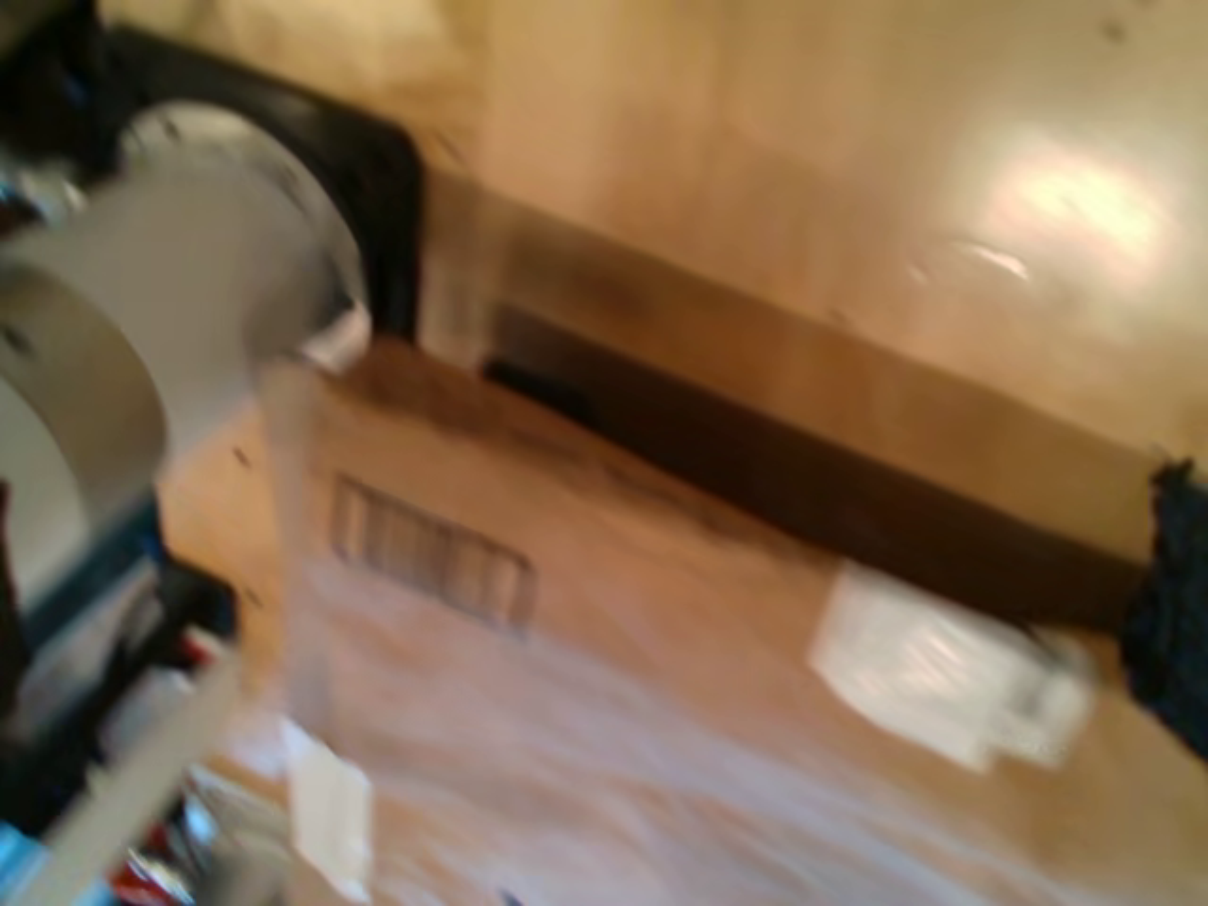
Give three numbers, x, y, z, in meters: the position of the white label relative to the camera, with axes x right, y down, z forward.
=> (0.107, 0.066, 0.368)
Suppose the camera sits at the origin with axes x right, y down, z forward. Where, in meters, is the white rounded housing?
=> (-0.149, -0.046, 0.385)
